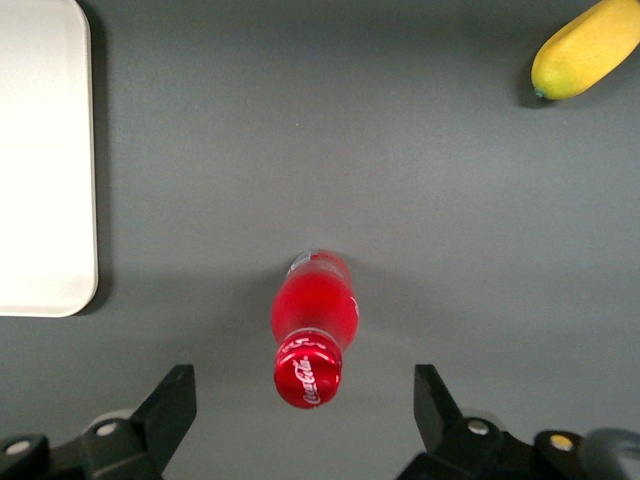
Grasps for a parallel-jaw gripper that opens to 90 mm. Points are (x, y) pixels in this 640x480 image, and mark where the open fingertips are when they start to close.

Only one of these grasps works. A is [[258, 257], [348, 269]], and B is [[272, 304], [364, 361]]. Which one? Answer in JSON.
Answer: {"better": "B", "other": "misses"}

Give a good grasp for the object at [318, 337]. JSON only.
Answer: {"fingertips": [[258, 332], [362, 336]]}

